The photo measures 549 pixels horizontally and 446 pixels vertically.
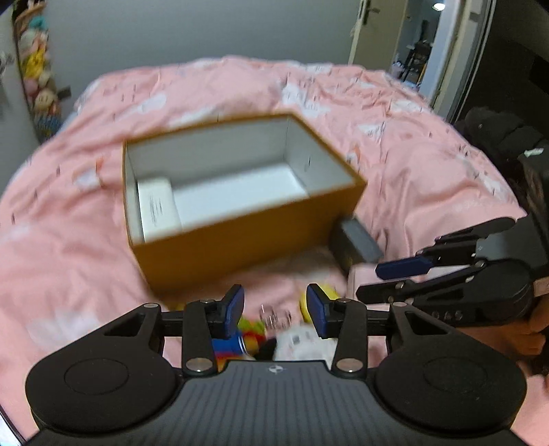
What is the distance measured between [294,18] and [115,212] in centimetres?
197.0

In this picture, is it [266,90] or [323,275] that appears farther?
[266,90]

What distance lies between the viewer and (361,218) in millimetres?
383

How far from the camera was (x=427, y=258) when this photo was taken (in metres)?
0.182

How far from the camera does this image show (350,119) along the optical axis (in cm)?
66.4

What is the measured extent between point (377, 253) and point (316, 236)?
0.086 m

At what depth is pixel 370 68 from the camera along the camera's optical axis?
75.11 inches

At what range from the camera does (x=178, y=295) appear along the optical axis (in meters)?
0.289

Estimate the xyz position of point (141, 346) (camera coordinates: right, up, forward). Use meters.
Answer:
(-0.039, -0.034, 0.061)

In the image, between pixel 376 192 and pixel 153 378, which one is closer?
pixel 153 378

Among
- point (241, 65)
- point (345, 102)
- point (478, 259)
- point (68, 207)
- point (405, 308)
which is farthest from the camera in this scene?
point (345, 102)

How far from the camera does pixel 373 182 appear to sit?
413 millimetres

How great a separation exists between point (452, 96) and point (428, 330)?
2370 millimetres

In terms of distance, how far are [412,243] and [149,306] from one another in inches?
13.39

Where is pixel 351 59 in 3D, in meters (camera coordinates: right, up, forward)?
(0.636, 1.408, 1.723)

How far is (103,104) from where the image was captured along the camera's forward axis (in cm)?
54.7

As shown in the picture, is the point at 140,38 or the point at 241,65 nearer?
the point at 241,65

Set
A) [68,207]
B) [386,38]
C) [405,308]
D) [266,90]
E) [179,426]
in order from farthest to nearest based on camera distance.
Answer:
[386,38] → [266,90] → [68,207] → [405,308] → [179,426]

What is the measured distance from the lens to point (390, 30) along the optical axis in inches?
65.33

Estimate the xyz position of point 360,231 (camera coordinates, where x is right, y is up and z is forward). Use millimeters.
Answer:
(112, -4, 325)

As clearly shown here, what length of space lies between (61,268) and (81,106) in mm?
622

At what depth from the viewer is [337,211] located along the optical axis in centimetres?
32.3

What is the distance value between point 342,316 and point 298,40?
214.2 centimetres
